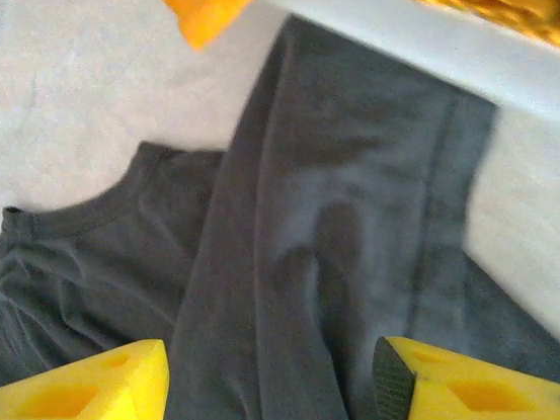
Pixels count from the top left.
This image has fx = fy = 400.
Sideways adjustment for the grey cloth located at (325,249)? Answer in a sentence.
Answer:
The sideways correction needed to align the end effector with the grey cloth located at (325,249) is 3.1 centimetres right.
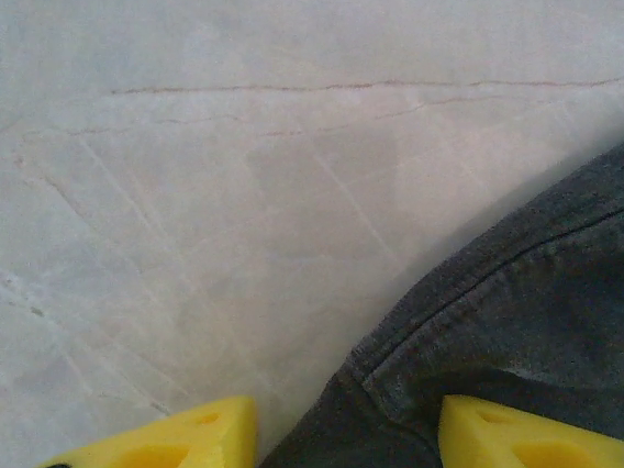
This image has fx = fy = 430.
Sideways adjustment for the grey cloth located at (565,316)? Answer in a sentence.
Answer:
The sideways correction needed to align the end effector with the grey cloth located at (565,316) is 4.5 centimetres right.
